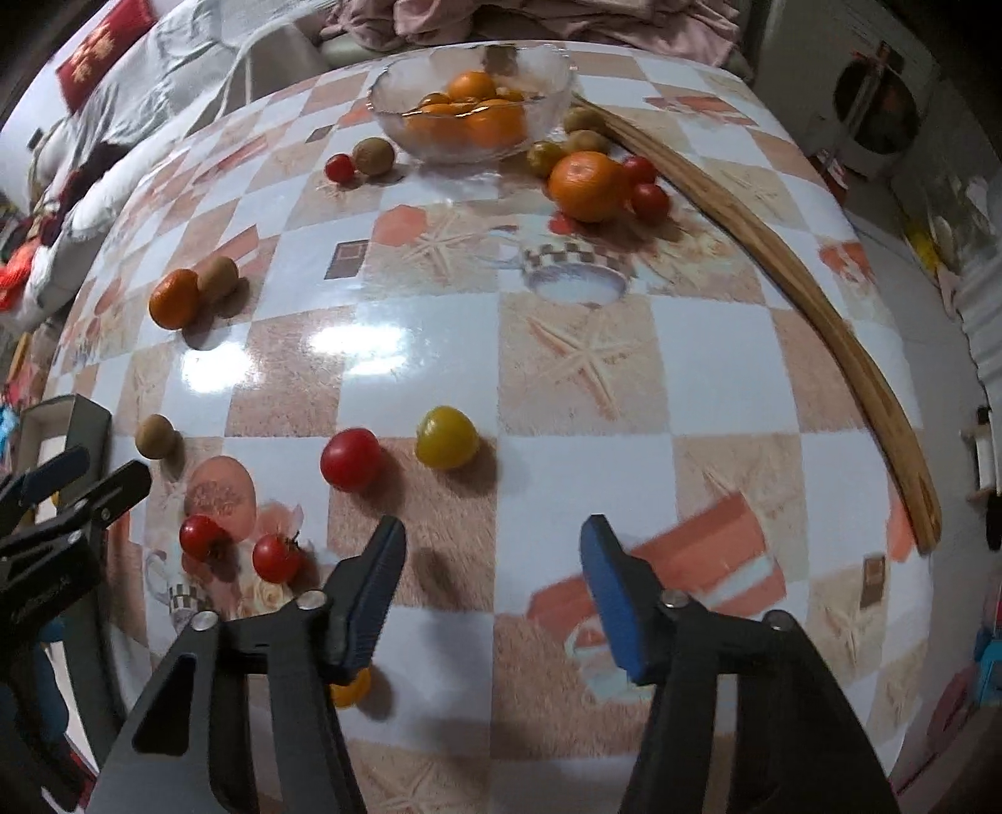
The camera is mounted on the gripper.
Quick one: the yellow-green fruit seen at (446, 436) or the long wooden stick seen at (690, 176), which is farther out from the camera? the long wooden stick
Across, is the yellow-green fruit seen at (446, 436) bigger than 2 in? no
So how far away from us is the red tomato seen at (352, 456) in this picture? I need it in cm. 12.6 cm
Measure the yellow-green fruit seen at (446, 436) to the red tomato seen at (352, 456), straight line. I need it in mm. 34 mm
